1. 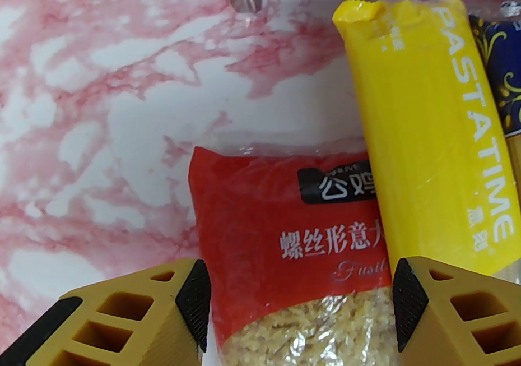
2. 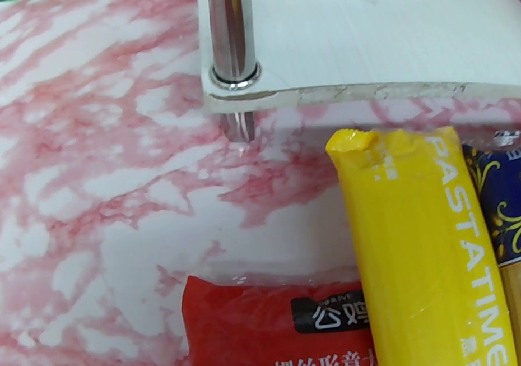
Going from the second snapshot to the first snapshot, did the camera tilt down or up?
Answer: down
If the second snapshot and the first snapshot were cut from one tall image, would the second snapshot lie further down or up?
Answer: up
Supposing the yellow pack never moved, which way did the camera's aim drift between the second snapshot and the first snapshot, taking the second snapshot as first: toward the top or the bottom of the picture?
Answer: the bottom
